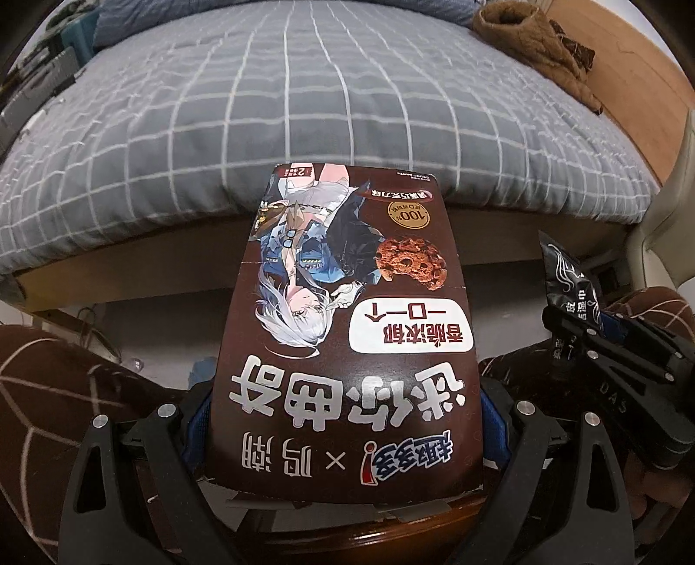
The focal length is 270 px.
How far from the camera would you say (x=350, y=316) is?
0.289ft

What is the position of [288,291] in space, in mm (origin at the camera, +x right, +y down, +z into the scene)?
(-20, 2, 92)

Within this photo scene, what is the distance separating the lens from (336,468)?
0.06m

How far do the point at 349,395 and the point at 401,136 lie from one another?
0.22 meters

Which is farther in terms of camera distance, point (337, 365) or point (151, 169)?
point (151, 169)

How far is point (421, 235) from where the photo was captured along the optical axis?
0.11 m

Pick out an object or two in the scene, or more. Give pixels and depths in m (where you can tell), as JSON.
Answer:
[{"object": "pale chair", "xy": [669, 226]}, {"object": "brown cookie box", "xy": [348, 313], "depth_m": 0.088}]

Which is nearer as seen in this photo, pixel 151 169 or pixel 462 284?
pixel 462 284

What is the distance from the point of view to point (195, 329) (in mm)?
572

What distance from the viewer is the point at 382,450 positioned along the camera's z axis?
0.07 meters

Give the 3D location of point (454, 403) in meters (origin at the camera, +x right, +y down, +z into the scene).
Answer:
(0.034, 0.037, 0.074)

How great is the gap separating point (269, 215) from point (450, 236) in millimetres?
79

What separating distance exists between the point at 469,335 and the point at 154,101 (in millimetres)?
330

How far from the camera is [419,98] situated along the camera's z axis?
211mm

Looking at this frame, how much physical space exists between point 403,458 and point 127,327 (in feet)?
2.56

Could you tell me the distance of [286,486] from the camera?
0.198ft

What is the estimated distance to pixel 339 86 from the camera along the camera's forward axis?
20.2cm

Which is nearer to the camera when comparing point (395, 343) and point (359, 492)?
point (359, 492)
